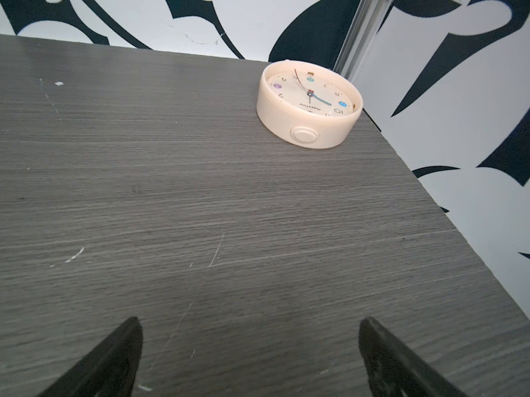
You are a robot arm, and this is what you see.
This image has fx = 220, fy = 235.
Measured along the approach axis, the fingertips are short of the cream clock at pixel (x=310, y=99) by 219 millimetres.
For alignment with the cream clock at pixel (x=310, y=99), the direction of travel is right.
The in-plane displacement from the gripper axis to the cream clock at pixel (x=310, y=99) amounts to 57 millimetres right and 69 millimetres up.
